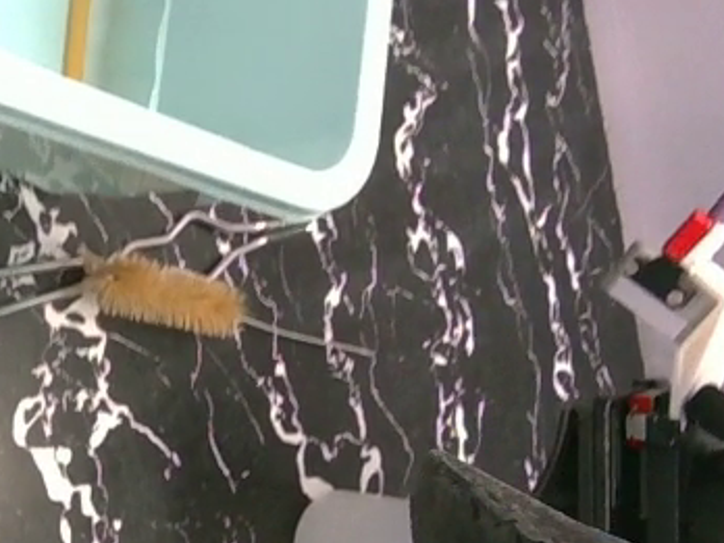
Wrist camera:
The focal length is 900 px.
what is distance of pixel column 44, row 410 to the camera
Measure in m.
Its depth is about 0.357 meters.
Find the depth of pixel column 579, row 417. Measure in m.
It's roughly 0.355 meters from the lens.
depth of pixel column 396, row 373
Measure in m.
Roughly 0.541 meters.
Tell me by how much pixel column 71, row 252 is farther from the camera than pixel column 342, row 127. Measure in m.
That's about 0.078 meters.
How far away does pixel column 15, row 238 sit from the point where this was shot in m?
It's 0.352 meters away.
